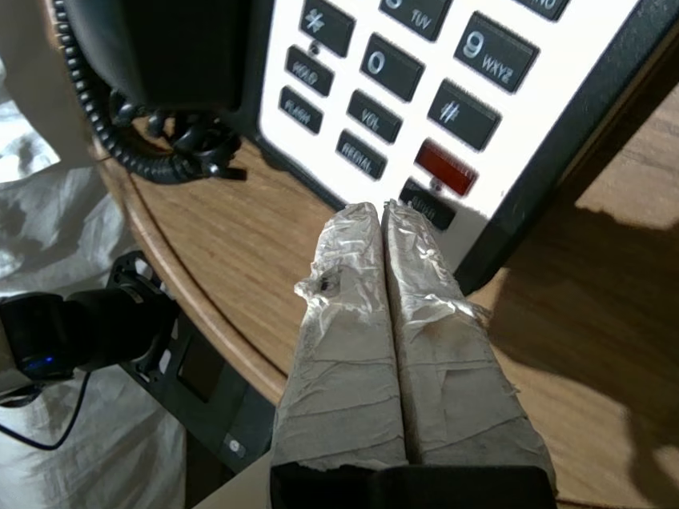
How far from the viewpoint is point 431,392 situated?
7.8 cm

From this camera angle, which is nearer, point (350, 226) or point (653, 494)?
point (350, 226)

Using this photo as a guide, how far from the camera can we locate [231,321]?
26.4cm

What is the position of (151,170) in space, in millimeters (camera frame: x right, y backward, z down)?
(-85, -231, -38)

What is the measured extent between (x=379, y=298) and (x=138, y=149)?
0.612ft

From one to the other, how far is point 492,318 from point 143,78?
127 millimetres

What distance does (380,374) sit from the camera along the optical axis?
0.079 metres

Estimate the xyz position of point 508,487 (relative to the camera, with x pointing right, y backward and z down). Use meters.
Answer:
(0.022, -0.067, 0.031)

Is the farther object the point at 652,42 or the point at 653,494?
the point at 653,494

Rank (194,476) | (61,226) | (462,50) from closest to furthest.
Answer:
1. (462,50)
2. (61,226)
3. (194,476)

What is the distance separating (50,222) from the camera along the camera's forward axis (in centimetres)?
64.8

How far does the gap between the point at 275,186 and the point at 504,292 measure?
0.316 ft

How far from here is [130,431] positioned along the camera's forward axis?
3.046ft

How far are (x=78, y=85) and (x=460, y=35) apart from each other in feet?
0.703

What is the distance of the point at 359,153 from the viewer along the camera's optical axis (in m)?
0.134

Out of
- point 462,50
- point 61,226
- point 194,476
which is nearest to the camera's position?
point 462,50

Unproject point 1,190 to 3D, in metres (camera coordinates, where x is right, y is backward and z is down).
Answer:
(-0.391, -0.582, -0.074)

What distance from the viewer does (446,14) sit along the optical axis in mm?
100

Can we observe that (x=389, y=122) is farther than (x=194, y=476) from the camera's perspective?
No

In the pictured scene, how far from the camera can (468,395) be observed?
79mm

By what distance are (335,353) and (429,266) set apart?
29 mm

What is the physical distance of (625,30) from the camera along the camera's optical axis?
83 mm
